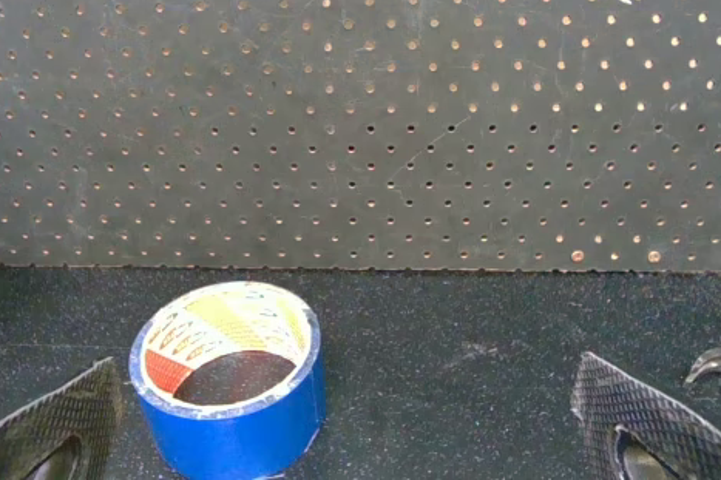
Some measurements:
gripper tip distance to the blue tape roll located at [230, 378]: 0.211 metres
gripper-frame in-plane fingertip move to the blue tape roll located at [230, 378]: left: 0.069 metres / down: 0.149 metres
